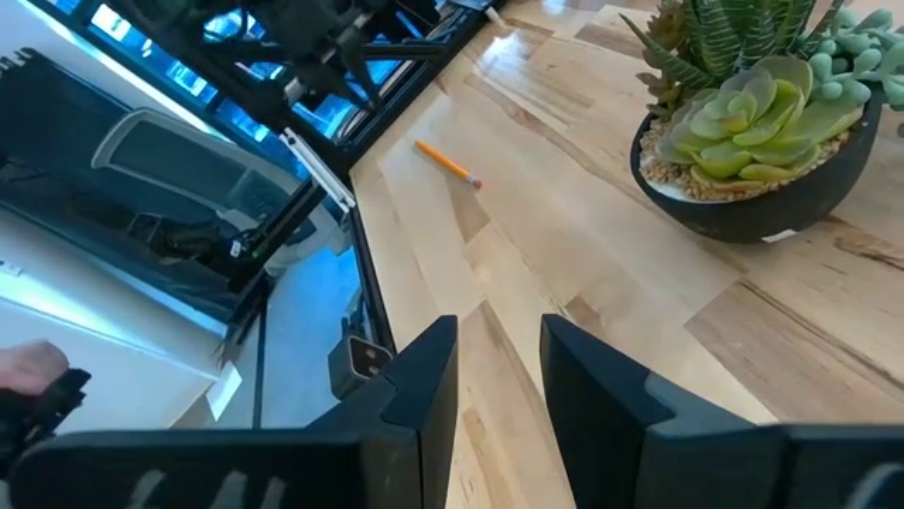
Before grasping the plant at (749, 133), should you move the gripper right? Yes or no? yes
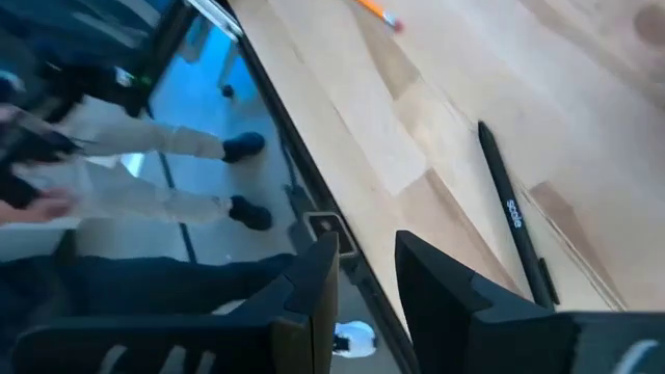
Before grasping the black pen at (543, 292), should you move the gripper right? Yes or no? yes
